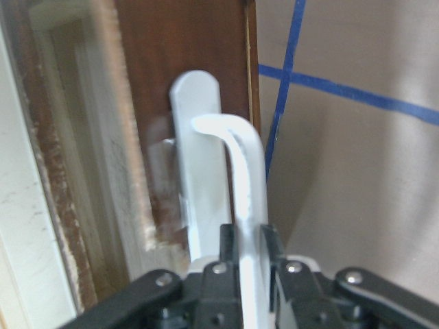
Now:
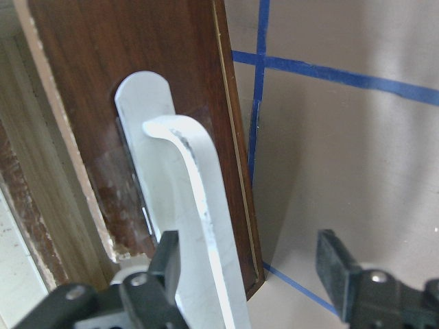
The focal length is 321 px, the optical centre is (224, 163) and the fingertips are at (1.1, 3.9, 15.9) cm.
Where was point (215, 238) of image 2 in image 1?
[253, 234]
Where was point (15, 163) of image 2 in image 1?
[56, 148]
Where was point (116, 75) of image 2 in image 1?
[175, 71]
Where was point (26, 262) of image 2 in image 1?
[51, 246]
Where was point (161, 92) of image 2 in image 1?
[212, 91]
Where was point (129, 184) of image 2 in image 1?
[175, 175]
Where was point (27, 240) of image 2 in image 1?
[57, 224]
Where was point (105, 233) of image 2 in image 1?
[148, 220]
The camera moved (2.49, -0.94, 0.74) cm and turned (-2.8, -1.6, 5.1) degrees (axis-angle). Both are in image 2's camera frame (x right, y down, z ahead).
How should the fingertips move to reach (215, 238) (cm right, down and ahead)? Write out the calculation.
In image 1: (253, 234)
Lens distortion: small
Without the rotation = (253, 234) rotated by (2.8, 1.6, -5.1) degrees = (267, 215)
Shift in x = 267 − 215 = 52 px
Pixels from centre = 267 − 224 = 43 px
Depth = (focal length × move right − pixels from centre × move ahead) / shift = (321 × 2.49 − 43 × 0.74) / 52 = (799.29 − 31.82) / 52 = 767.47 / 52 = 14.8 cm
Right of the camera = (x − centre x) × depth / focal length = (215 − 224) × 14.8 / 321 = -0.4 cm
Down from the camera = (y − centre y) × depth / focal length = (238 − 163) × 14.8 / 321 = 3.5 cm
Offset = (right, down, depth) − fingertips = (-0.4, 3.5, 14.8) − (1.1, 3.9, 15.9) = (-1.5, -0.4, -1.1) cm
Would closing now pinch that exact spot? yes
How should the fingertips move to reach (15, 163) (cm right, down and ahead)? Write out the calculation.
In image 1: (56, 148)
Lens distortion: small
Without the rotation = (56, 148) rotated by (2.8, 1.6, -5.1) degrees = (66, 147)
Shift in x = 66 − 15 = 51 px
Pixels from centre = 66 − 224 = -158 px
Depth = (focal length × move right − pixels from centre × move ahead) / shift = (321 × 2.49 − (-158) × 0.74) / 51 = (799.29 − (-116.92)) / 51 = 916.21 / 51 = 18.0 cm
Right of the camera = (x − centre x) × depth / focal length = (15 − 224) × 18.0 / 321 = -11.7 cm
Down from the camera = (y − centre y) × depth / focal length = (163 − 163) × 18.0 / 321 = 0.0 cm
Offset = (right, down, depth) − fingertips = (-11.7, 0.0, 18.0) − (1.1, 3.9, 15.9) = (-12.8, -3.9, 2.1) cm
Would closing now pinch that exact spot? no
